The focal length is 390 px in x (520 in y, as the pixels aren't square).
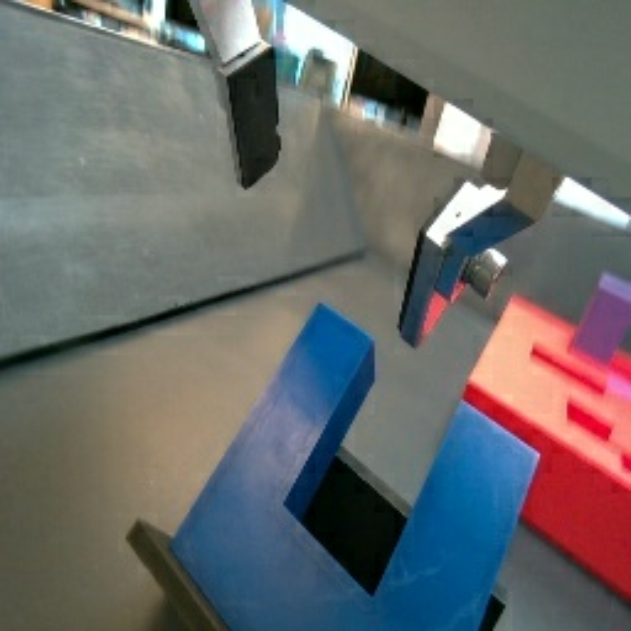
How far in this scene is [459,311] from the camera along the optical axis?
542 millimetres

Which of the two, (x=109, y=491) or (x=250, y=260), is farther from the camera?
(x=250, y=260)

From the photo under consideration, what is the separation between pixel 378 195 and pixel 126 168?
388 mm

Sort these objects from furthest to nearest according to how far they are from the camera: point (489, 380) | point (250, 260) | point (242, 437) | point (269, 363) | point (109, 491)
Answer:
point (250, 260)
point (269, 363)
point (489, 380)
point (109, 491)
point (242, 437)

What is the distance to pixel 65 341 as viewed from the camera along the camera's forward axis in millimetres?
256

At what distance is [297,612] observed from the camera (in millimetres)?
129

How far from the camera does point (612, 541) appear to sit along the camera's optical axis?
0.230 metres

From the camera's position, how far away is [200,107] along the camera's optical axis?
41.7cm

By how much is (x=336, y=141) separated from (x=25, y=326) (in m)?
0.505

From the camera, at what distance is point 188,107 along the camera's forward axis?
402mm

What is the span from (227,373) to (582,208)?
467 millimetres

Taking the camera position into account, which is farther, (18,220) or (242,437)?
(18,220)

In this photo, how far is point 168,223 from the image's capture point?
34.3 centimetres

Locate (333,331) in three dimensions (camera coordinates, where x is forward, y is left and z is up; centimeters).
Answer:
(17.3, -1.1, -0.6)

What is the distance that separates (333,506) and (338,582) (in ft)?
0.179

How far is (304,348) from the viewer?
0.566 ft

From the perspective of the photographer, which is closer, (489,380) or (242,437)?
(242,437)

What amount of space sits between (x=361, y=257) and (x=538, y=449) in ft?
1.262

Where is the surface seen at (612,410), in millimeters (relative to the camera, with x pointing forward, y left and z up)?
(318, -254, -60)

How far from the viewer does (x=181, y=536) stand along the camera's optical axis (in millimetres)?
147

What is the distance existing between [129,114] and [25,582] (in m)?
0.292

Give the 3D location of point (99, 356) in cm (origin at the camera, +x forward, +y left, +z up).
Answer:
(26.6, 14.5, -2.1)

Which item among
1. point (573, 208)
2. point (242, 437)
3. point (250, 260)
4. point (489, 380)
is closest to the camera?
point (242, 437)
